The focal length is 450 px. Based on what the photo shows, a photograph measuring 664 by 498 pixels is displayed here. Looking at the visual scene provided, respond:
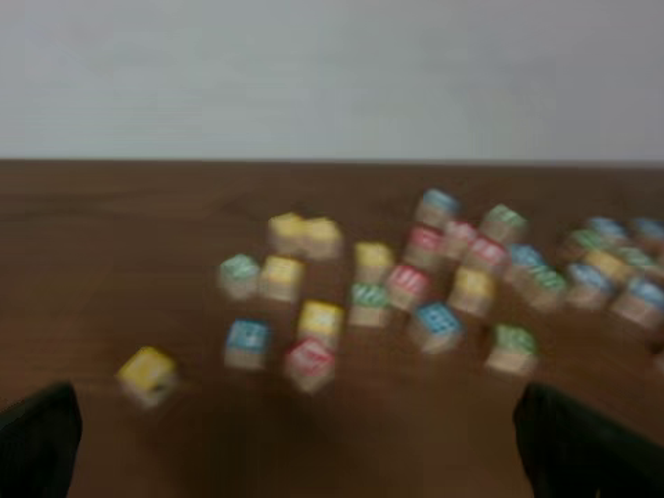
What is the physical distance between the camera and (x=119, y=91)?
537 mm

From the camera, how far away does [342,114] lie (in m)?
0.602

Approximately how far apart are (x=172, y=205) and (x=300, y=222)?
0.168 metres

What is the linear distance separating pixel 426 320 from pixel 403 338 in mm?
34

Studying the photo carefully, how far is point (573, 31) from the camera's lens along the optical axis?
1.845ft

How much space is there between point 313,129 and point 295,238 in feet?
0.641

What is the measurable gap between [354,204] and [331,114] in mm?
127

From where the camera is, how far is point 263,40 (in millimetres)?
520

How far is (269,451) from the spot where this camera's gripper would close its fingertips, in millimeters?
287

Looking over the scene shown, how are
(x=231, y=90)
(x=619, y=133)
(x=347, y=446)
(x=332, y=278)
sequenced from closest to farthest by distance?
(x=347, y=446) → (x=332, y=278) → (x=231, y=90) → (x=619, y=133)

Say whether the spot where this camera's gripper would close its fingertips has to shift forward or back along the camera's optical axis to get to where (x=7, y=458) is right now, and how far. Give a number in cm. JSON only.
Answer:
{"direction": "back", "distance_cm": 2.7}

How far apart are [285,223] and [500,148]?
0.364 m

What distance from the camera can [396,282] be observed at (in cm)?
45.3

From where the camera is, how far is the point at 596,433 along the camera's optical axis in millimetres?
75

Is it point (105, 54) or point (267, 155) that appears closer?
point (105, 54)

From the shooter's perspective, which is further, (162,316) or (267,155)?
(267,155)

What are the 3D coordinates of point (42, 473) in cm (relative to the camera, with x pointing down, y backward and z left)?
(4.2, -7.9, 5.4)

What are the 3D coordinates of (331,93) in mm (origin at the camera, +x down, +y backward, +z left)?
(-200, -579, 2)

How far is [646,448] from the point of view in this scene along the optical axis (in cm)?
6.9

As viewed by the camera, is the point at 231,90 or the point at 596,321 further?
the point at 231,90

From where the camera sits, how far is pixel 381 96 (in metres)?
0.590

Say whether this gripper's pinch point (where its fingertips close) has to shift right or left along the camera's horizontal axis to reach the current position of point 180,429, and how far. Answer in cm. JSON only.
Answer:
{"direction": "left", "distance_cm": 11.3}

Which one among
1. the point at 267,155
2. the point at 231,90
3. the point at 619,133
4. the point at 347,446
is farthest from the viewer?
the point at 619,133

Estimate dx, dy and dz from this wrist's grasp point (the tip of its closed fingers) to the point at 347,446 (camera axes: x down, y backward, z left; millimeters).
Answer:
(124, -267, -21)

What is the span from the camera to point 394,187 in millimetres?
617

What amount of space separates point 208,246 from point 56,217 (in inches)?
7.44

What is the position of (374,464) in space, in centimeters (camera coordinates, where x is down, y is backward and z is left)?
(16.9, -35.4, -3.2)
